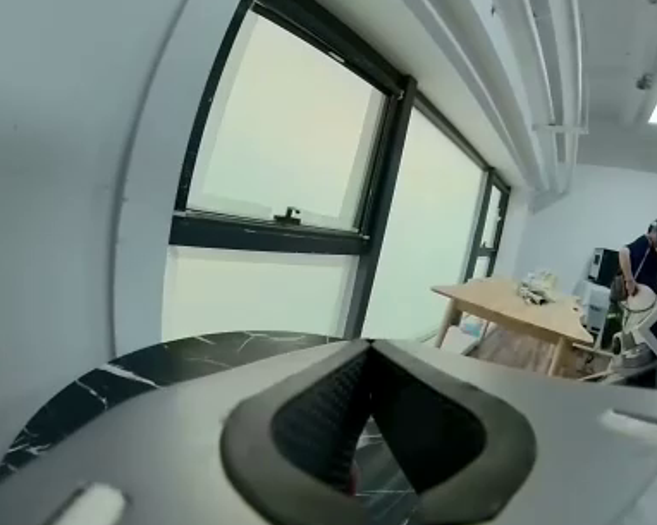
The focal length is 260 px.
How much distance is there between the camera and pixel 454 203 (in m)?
1.934

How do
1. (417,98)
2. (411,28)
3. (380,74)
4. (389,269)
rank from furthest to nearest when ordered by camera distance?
(389,269) > (417,98) > (380,74) > (411,28)

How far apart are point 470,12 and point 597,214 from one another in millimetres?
3713

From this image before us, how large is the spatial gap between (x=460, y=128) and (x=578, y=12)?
108.6 centimetres

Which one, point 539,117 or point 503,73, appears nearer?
point 503,73

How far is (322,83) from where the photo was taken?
2.958 ft

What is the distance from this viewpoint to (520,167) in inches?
81.45

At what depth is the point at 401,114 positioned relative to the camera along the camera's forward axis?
109.6 cm

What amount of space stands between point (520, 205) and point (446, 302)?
5.907 feet

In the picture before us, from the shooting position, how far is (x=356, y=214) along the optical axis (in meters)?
1.241

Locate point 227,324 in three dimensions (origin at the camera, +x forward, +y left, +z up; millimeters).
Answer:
(992, 384, -241)

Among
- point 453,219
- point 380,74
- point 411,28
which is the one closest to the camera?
point 411,28

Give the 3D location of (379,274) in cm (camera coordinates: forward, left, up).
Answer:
(150.5, -29.3, -7.4)

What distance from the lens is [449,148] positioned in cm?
166.6

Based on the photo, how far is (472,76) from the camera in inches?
39.44

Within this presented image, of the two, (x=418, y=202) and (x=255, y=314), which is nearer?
(x=255, y=314)

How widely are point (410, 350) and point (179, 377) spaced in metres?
0.469

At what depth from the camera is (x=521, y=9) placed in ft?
1.755

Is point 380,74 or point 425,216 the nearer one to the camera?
point 380,74

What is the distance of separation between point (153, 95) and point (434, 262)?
198.4 centimetres

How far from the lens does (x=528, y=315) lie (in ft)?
3.346

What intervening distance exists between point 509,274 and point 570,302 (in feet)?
5.637

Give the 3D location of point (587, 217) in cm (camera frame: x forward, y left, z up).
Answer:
(259.8, -366.8, 48.2)
